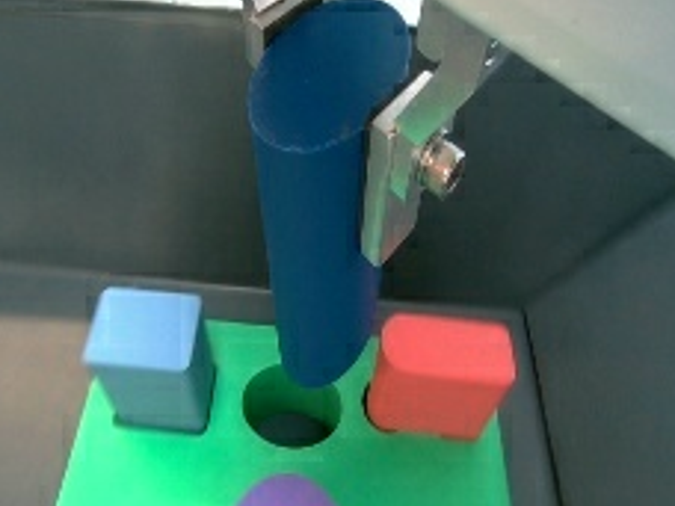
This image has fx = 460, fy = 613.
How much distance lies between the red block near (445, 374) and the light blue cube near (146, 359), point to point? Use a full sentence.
A string stretched from the red block to the light blue cube would measure 0.138 metres.
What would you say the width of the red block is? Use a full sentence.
The red block has a width of 0.061 metres.
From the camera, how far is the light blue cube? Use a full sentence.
By my estimate, the light blue cube is 0.211 metres from the camera.
